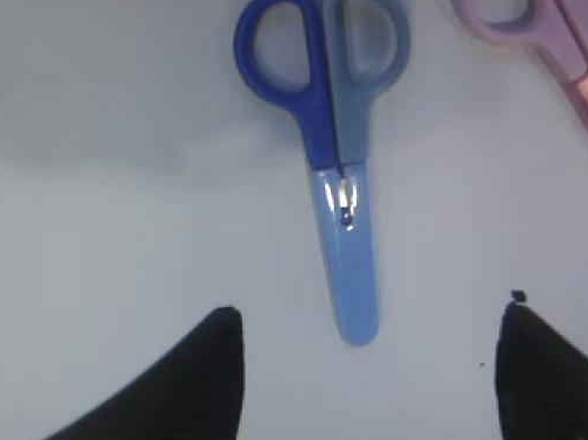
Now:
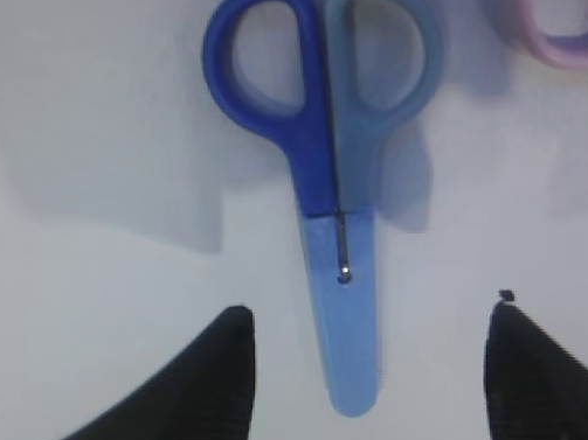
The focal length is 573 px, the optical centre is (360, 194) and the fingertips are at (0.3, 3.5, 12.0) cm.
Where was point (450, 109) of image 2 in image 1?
[419, 82]
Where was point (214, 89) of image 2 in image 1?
[242, 70]
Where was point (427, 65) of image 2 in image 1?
[399, 46]
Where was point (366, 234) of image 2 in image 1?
[361, 183]
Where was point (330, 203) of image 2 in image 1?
[332, 158]
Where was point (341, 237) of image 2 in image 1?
[342, 187]
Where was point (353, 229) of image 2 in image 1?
[351, 179]
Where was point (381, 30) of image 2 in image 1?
[364, 22]
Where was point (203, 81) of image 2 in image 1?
[234, 65]
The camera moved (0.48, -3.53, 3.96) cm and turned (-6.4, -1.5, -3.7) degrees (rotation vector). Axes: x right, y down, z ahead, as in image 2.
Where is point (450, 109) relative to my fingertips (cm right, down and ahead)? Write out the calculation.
In image 1: (419, 82)
Lens distortion: small
Corrected for the turn = (419, 82) rotated by (6.4, 1.5, 3.7) degrees = (446, 18)
Disparity in y = 18 - 109 = -91 px
Pixels from centre = 18 - 194 = -176 px
Depth = (focal length · move down - pixels from centre · move ahead) / disparity = (573 · (-3.53) - (-176) · 3.96) / (-91) = (-2022.69 - (-696.96)) / (-91) = -1325.73 / (-91) = 14.6 cm
Right of the camera = (x - centre x) · depth / focal length = (450 - 360) · 14.6 / 573 = 2.3 cm
Down from the camera = (y - centre y) · depth / focal length = (109 - 194) · 14.6 / 573 = -2.2 cm
Offset = (right, down, depth) - fingertips = (2.3, -2.2, 14.6) - (0.3, 3.5, 12.0) = (2.0, -5.7, 2.6) cm
If I closed now, would that point be between the fingertips? no
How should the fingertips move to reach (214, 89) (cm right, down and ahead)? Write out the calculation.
In image 1: (242, 70)
Lens distortion: small
Corrected for the turn = (242, 70) rotated by (6.4, 1.5, 3.7) degrees = (265, -5)
Disparity in y = -5 - 89 = -94 px
Pixels from centre = -5 - 194 = -199 px
Depth = (focal length · move down - pixels from centre · move ahead) / disparity = (573 · (-3.53) - (-199) · 3.96) / (-94) = (-2022.69 - (-788.04)) / (-94) = -1234.65 / (-94) = 13.1 cm
Right of the camera = (x - centre x) · depth / focal length = (214 - 360) · 13.1 / 573 = -3.3 cm
Down from the camera = (y - centre y) · depth / focal length = (89 - 194) · 13.1 / 573 = -2.4 cm
Offset = (right, down, depth) - fingertips = (-3.3, -2.4, 13.1) - (0.3, 3.5, 12.0) = (-3.6, -5.9, 1.1) cm
If I closed now, would that point be between the fingertips? no
